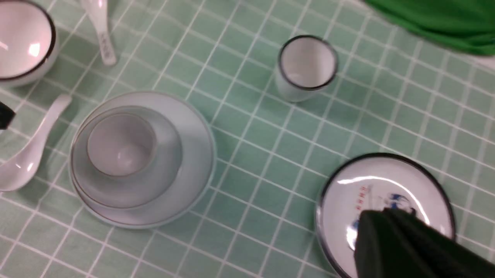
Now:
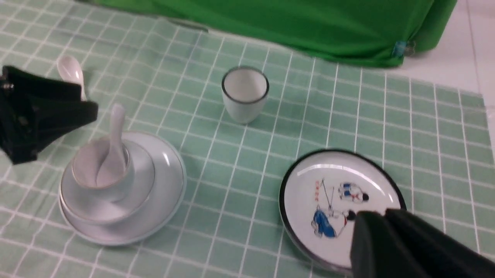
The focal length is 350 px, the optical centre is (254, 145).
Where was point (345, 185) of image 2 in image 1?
[394, 196]
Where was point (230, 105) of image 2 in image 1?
[281, 82]
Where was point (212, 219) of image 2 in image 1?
[238, 211]
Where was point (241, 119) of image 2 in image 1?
[290, 98]
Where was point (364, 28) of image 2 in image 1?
[468, 0]
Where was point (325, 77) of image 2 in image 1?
[402, 53]
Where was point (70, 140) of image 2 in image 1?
[86, 89]
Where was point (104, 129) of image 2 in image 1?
[127, 81]
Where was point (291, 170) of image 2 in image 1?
[338, 173]
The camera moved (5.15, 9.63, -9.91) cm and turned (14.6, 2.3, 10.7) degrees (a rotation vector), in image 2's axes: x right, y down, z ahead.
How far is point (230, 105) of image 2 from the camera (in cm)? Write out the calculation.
Same point in image 1: (281, 82)
Lens distortion: small
Without the rotation = (281, 82) rotated by (-14.6, -2.3, -10.7) degrees = (263, 169)
Shift in y = 169 - 105 = 64 px
Pixels from centre = 169 - 145 = 24 px
Depth = (focal length * move down - pixels from centre * move ahead) / shift = (350 * 9.63 - 24 * (-9.91)) / 64 = (3370.5 - (-237.84)) / 64 = 3608.34 / 64 = 56.4 cm
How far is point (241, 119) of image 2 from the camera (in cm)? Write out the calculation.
Same point in image 1: (290, 98)
Lens distortion: small
Without the rotation = (290, 98) rotated by (-14.6, -2.3, -10.7) degrees = (275, 183)
Shift in y = 183 - 119 = 64 px
Pixels from centre = 183 - 145 = 38 px
Depth = (focal length * move down - pixels from centre * move ahead) / shift = (350 * 9.63 - 38 * (-9.91)) / 64 = (3370.5 - (-376.58)) / 64 = 3747.08 / 64 = 58.5 cm
